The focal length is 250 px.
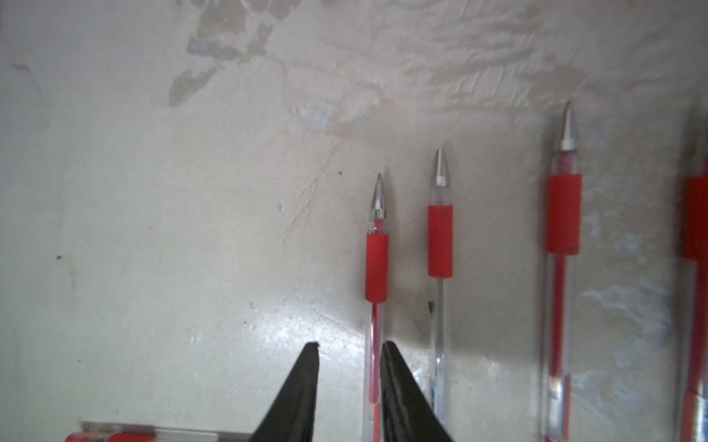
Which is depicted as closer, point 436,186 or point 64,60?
point 436,186

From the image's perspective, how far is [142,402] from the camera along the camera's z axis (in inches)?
6.28

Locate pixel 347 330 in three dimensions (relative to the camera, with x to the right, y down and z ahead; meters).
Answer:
(-0.001, 0.054, 0.127)

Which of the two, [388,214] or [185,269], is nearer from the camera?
[388,214]

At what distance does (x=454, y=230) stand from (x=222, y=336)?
0.452ft

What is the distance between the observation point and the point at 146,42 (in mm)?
142

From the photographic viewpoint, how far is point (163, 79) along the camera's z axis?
0.142 m

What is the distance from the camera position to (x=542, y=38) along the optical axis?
10.2cm

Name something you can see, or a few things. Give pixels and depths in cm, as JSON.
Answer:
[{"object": "uncapped red pen", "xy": [377, 267], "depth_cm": 11.4}]

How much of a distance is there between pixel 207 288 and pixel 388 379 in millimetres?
114

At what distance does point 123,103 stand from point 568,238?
237mm

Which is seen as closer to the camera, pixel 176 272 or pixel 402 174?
pixel 402 174

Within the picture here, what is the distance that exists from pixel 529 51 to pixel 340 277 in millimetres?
124

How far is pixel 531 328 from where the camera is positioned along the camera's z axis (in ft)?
0.358

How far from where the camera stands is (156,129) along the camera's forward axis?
14.5 centimetres

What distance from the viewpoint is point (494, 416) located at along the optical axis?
115mm

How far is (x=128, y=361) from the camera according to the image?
0.525 feet

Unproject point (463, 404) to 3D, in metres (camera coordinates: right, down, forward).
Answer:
(0.053, 0.083, 0.117)
